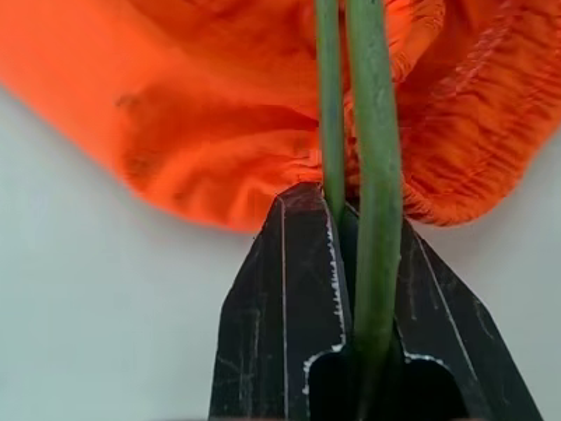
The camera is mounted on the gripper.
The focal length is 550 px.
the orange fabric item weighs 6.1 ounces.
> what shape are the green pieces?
long, thin and rod-like
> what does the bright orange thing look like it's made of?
it looks like it's made of fabric.
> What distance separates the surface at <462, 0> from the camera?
The surface at <462, 0> appears at a camera distance of 0.108 m.
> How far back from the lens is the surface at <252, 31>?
As far as I can tell, the surface at <252, 31> is 0.118 m from the camera.
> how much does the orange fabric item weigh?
it weighs 6.1 ounces.
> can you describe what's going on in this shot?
a black gripper is at the bottom of the view, right up against some bright orange fabric with gathered, stitched edges. two green rod-like pieces run down from the top of the frame and pass over the gripper. everything sits against a plain pale background.
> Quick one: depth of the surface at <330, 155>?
The surface at <330, 155> sits 0.086 m from the camera.
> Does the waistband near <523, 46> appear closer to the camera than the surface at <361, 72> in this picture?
No
